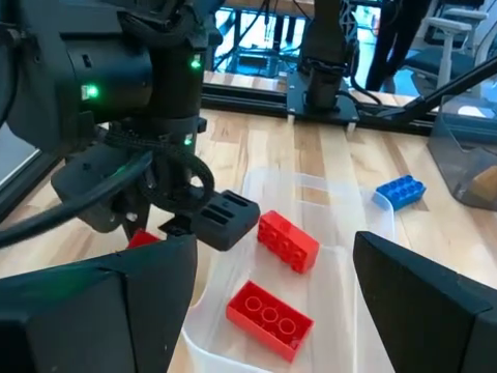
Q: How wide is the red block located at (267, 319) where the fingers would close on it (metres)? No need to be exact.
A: 0.03 metres
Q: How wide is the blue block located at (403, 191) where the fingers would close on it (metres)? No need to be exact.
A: 0.04 metres
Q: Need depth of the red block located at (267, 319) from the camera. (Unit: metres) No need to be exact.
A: 0.27 metres
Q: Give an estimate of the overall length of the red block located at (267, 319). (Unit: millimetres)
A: 64 millimetres
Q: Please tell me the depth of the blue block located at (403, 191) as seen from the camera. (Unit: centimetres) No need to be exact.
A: 43 centimetres
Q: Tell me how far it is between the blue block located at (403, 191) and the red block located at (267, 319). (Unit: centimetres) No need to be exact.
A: 27 centimetres
